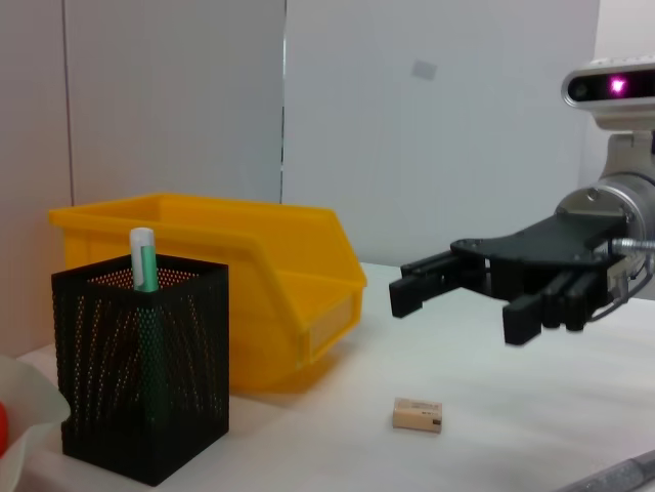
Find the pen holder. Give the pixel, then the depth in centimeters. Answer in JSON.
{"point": [144, 380], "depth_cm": 33.3}

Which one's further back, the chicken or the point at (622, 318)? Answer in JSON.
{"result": null}

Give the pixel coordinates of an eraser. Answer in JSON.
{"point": [419, 415]}

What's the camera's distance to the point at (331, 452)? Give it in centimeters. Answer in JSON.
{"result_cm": 38.4}

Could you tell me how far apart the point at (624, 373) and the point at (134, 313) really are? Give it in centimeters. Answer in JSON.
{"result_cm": 40.5}

